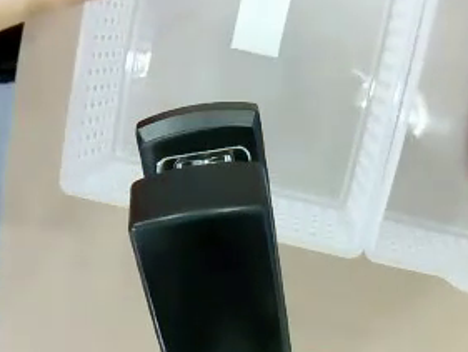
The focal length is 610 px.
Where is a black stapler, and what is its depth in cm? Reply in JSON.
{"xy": [217, 324], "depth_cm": 11.8}
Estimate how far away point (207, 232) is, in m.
0.107
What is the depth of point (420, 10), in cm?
34.4
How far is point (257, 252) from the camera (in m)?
0.110
